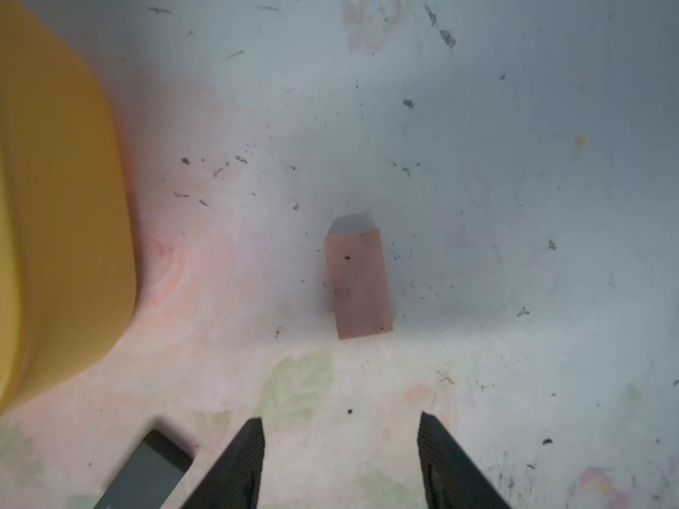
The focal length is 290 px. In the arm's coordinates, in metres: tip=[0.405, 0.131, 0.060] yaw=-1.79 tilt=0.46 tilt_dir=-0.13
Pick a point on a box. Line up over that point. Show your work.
Box: at (54, 221)
Where the gripper would land: (338, 375)
Offset right in the picture ~ -0.086 m
Offset up in the picture ~ 0.063 m
Picture right, in the arm's axes = (cos(yaw), sin(yaw)) = (cos(-1.79), sin(-1.79)) = (-0.217, -0.976)
Picture up, in the arm's axes = (-sin(yaw), cos(yaw)) = (0.976, -0.217)
Move = offset right * picture right + offset up * picture up = -0.086 * (-0.217, -0.976) + 0.063 * (0.976, -0.217) = (0.080, 0.070) m
Target = tip + move = (0.405, 0.131) + (0.080, 0.070) = (0.485, 0.201) m
Distance to move = sqrt(0.080**2 + 0.070**2) = 0.106 m
Lined up to begin with (within 0.02 m)? 0.106 >= 0.02, so no
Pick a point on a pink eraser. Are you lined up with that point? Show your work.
Pink eraser: at (360, 283)
Where the gripper would land: (338, 375)
Offset right in the picture ~ 0.009 m
Offset up in the picture ~ 0.043 m
Picture right, in the arm's axes = (cos(yaw), sin(yaw)) = (cos(-1.79), sin(-1.79)) = (-0.217, -0.976)
Picture up, in the arm's axes = (-sin(yaw), cos(yaw)) = (0.976, -0.217)
Move = offset right * picture right + offset up * picture up = 0.009 * (-0.217, -0.976) + 0.043 * (0.976, -0.217) = (0.040, -0.018) m
Target = tip + move = (0.405, 0.131) + (0.040, -0.018) = (0.445, 0.113) m
Distance to move = sqrt(0.040**2 + (-0.018)**2) = 0.044 m
Lined up (within 0.02 m)? 0.044 >= 0.02, so no
